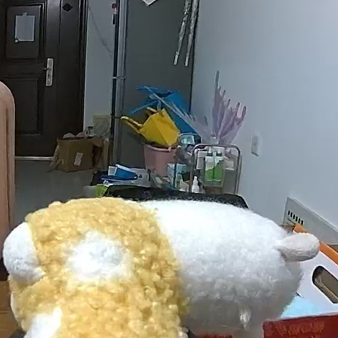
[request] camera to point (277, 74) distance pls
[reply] 1755 millimeters
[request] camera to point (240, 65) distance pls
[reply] 2164 millimeters
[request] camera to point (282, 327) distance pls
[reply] 312 millimeters
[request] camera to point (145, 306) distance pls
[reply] 114 millimeters
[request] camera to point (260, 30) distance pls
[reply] 1908 millimeters
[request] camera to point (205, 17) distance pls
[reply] 2757 millimeters
